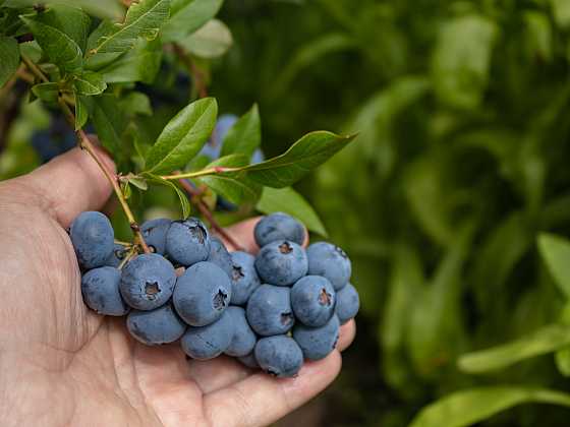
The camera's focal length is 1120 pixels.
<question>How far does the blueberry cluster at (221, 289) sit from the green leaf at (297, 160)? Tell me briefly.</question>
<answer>roughly 0.040 m</answer>
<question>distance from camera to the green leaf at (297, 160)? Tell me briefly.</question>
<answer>About 0.294 m from the camera.</answer>
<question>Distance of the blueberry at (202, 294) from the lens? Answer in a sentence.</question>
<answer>I'd estimate 0.289 m.</answer>
